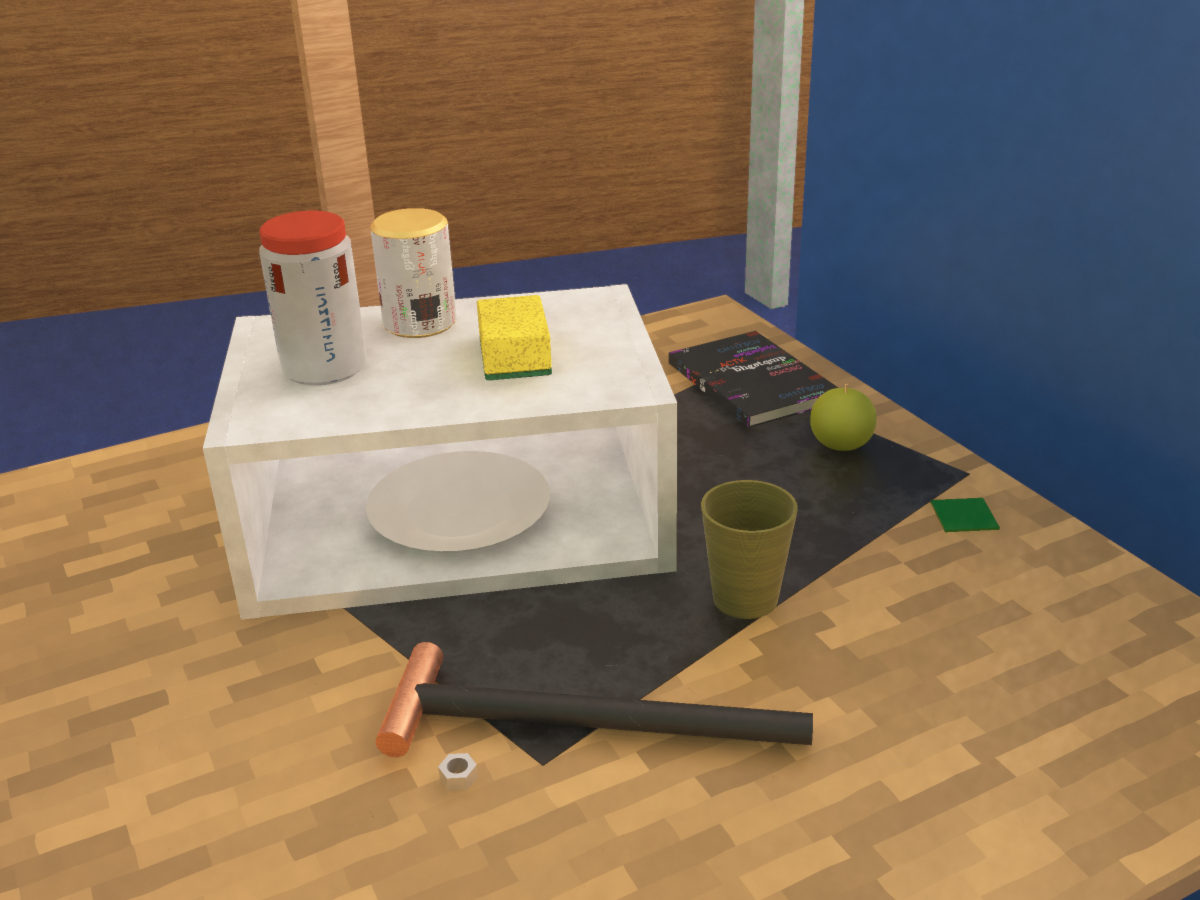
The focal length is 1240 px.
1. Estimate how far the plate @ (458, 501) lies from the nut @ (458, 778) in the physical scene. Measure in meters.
About 0.374 m.
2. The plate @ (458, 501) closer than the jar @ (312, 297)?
No.
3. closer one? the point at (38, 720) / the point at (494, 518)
The point at (38, 720).
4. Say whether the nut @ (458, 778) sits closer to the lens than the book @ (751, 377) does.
Yes.
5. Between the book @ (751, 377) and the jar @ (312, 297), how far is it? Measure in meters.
About 0.594 m.
